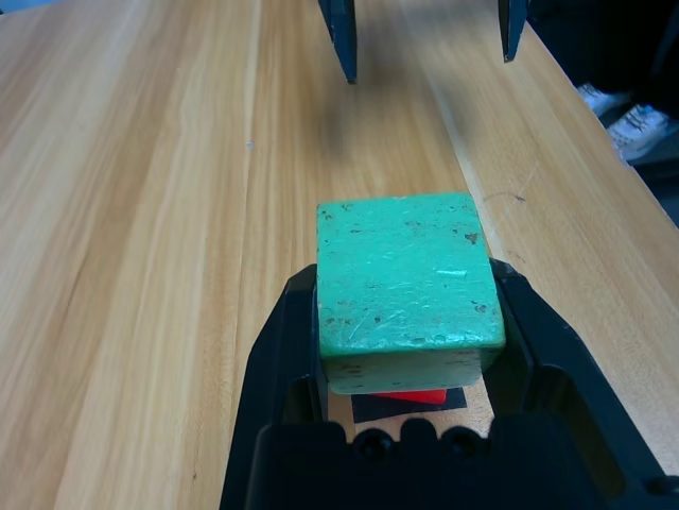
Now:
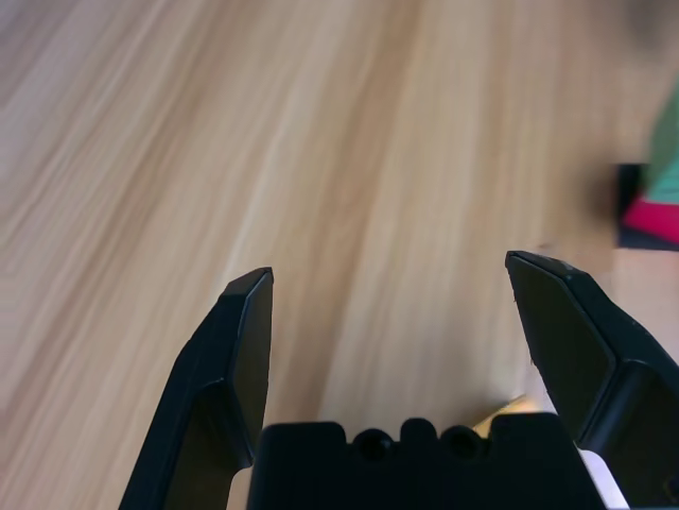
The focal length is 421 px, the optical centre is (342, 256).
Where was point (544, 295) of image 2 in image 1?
on the gripper
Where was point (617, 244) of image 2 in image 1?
[354, 419]
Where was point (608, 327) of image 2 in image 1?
on the gripper
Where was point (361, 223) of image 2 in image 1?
[60, 460]
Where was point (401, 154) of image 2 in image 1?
[117, 348]
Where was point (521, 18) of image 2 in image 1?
[243, 169]
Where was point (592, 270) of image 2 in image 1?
hidden
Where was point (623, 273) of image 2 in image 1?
hidden
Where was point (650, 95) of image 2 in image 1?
hidden
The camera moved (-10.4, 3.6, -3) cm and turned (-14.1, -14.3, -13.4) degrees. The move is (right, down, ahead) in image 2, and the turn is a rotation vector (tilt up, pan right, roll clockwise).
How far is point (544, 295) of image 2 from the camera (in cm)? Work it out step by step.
Same point in image 1: it moves with the camera, so can't triangulate
Estimated depth ≈ 10.1 cm
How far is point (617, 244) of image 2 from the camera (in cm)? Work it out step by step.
Same point in image 1: (354, 419)
Lens distortion: small
Without the rotation = (354, 419) rotated by (14.1, 14.3, 13.4) degrees = (432, 322)
Shift in x = 432 - 617 = -185 px
Pixels from centre = 432 - 342 = 90 px
Depth = (focal length · move right - pixels from centre · move ahead) / shift = (421 · (-10.4) - 90 · (-3)) / (-185) = (-4378.4 - (-270)) / (-185) = -4108.4 / (-185) = 22.2 cm
